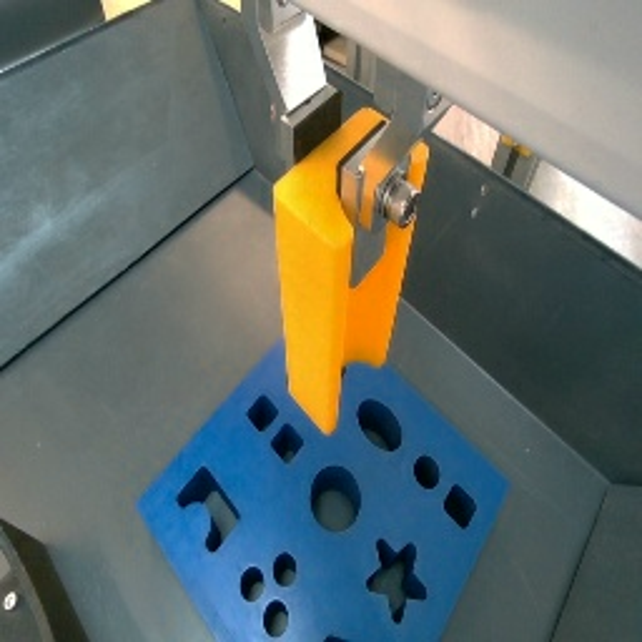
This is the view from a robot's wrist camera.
Q: Work out how far the spot at (287,219) is from the camera's viewpoint. (in inches)
A: 5.0 in
Q: From the camera's viewpoint, is the spot at (570,272) closer in than the spot at (510,56)?
A: No
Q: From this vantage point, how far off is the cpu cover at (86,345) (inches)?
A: Not in view
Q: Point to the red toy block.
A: No red toy block in this image
